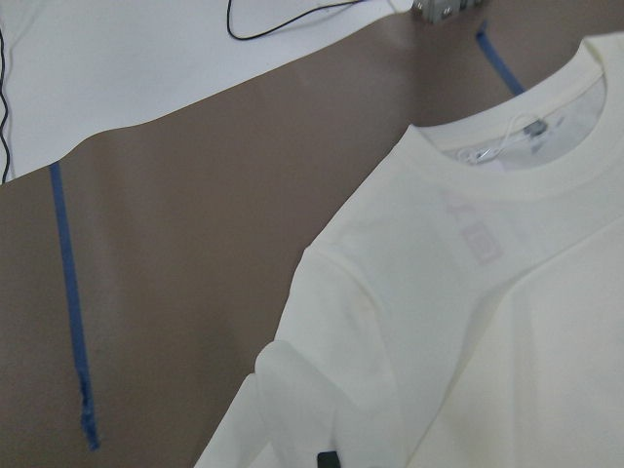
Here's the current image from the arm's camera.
In camera coordinates, point (248, 407) has a depth of 269mm.
Looking through the camera, point (354, 40) is about 429mm away.
Seen from the camera, of point (437, 214) and point (295, 111) the further one is point (295, 111).
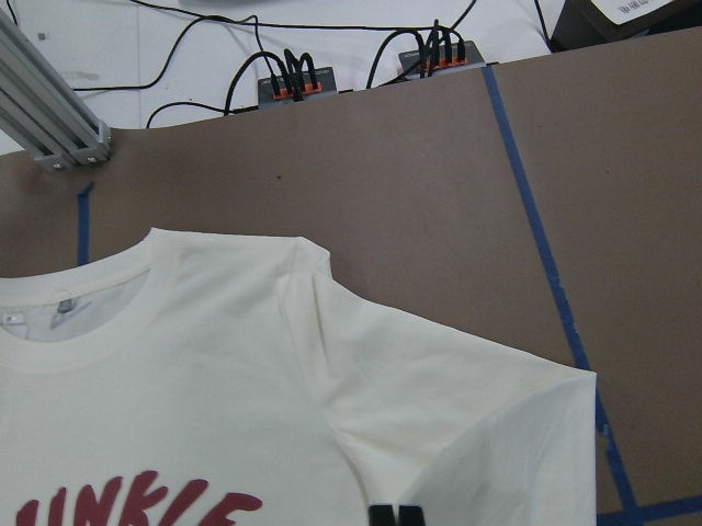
In camera coordinates, point (89, 437) has a depth of 397mm.
Looking through the camera, point (461, 429) is about 382mm away.
Seen from the camera, of point (612, 276) and point (608, 71) the further one is point (608, 71).
